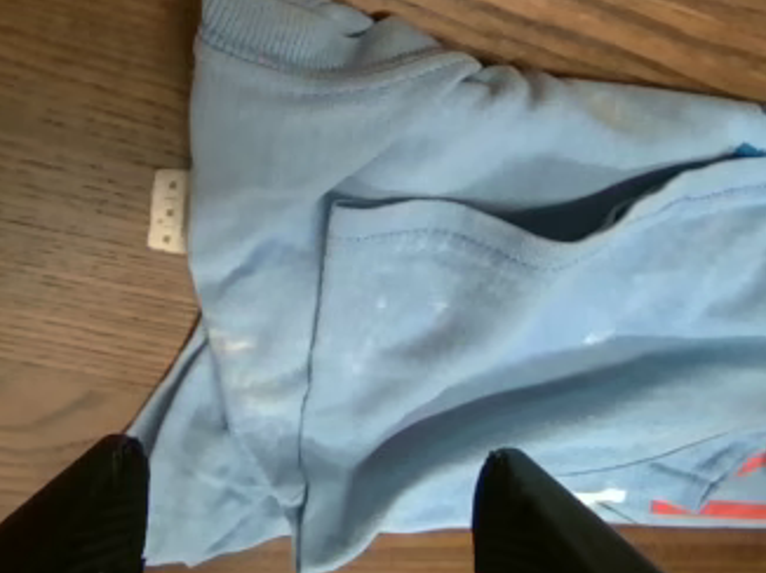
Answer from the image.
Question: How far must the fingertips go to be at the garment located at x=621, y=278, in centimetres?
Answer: 16.1 cm.

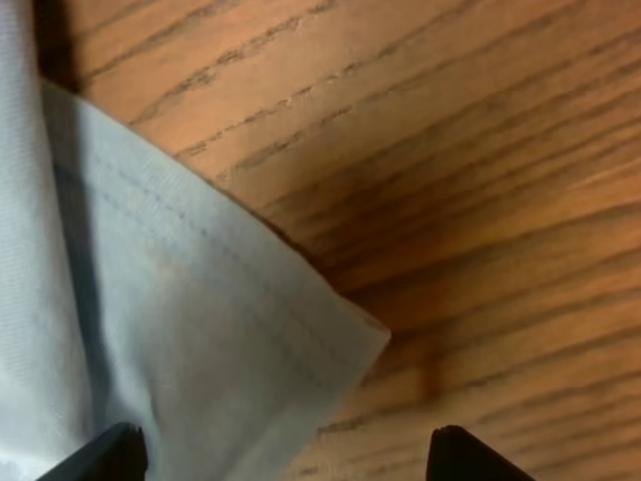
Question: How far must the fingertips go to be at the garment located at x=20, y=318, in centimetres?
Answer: 6.2 cm.

